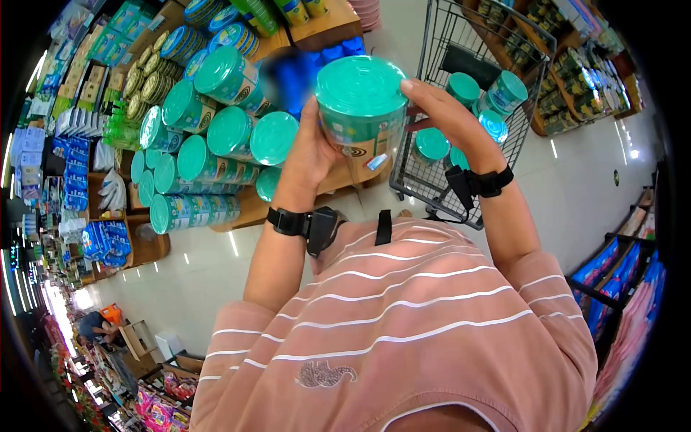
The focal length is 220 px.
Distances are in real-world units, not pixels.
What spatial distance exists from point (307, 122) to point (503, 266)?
0.385 meters

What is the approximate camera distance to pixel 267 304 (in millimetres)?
313

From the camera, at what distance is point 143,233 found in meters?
1.584

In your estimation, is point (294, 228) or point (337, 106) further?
point (294, 228)

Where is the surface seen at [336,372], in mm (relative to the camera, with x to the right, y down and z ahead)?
(3, 125, 143)

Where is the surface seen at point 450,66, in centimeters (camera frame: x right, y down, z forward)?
(48.6, -61.0, 66.5)

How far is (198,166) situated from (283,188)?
15.34 inches

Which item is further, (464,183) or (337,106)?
(464,183)

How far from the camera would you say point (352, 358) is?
0.152 m

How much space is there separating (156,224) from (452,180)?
838mm

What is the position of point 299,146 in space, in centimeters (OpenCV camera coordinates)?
(-4.6, -9.3, 29.2)

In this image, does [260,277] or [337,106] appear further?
[260,277]

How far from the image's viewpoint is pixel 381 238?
1.154ft

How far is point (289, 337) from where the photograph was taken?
0.605ft

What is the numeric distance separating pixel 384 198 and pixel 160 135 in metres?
1.157

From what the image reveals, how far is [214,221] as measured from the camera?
817 millimetres

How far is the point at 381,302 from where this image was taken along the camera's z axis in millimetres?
208

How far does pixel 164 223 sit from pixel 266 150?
0.436m

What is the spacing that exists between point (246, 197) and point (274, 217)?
71.8 cm

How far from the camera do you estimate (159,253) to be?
165.9 centimetres

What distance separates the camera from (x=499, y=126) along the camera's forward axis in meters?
0.610
